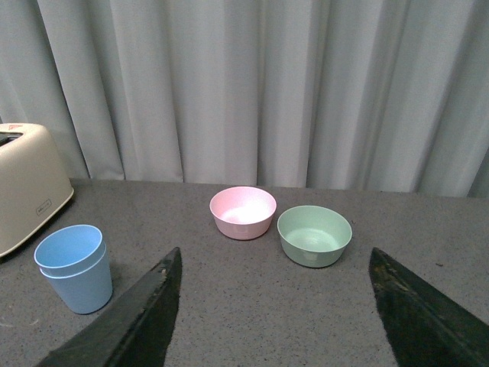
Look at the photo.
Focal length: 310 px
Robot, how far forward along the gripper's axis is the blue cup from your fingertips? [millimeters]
240mm.
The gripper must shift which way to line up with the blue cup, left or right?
Left.
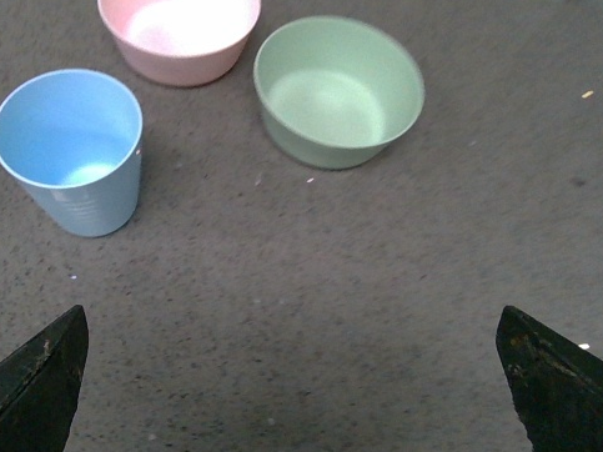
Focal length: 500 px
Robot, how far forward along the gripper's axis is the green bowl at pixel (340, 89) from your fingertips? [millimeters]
316mm.
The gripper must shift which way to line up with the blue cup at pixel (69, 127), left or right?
Left.
